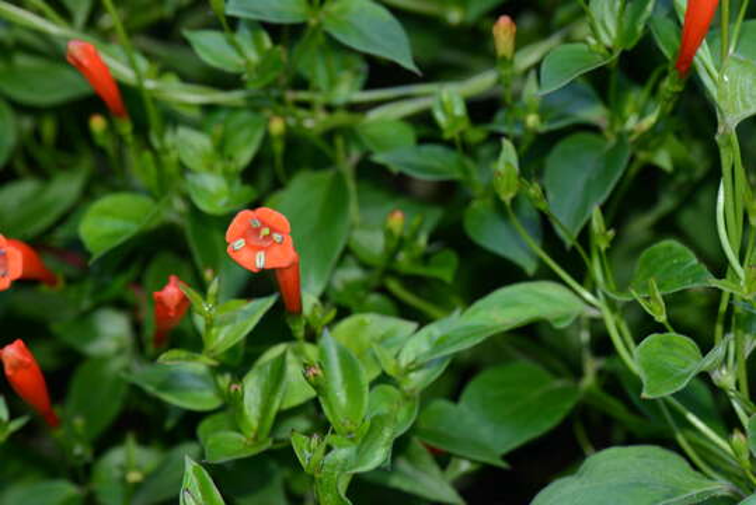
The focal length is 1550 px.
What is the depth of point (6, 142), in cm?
42.6
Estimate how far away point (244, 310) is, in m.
0.342
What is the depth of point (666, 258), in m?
0.332
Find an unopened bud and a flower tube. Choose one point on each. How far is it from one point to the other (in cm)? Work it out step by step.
Unopened bud: at (507, 173), depth ≈ 34.0 cm
Flower tube: at (267, 250), depth ≈ 31.9 cm
Gap across the image ≈ 5.4 cm
Depth gap = 34.0 − 31.9 = 2.1 cm
Straight-line distance = √(gap across the image² + depth gap²) = √(5.4² + 2.1²) = 5.8 cm
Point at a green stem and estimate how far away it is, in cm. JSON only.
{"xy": [550, 261], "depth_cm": 34.2}
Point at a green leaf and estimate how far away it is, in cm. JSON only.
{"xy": [494, 319], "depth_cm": 34.0}
